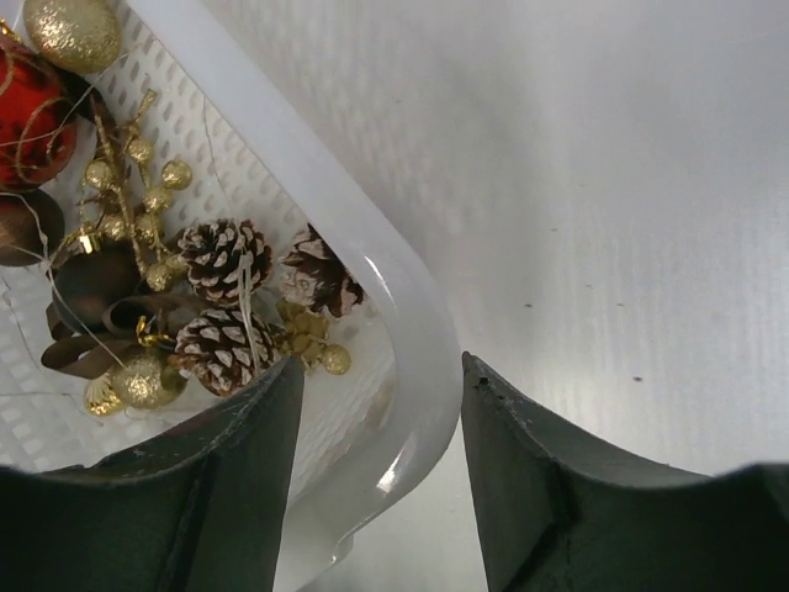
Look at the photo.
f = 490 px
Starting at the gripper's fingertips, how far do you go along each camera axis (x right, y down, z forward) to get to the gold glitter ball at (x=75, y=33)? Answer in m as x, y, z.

(-0.137, -0.137, 0.061)

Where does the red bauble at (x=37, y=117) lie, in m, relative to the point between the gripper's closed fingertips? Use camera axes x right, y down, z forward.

(-0.159, -0.103, 0.068)

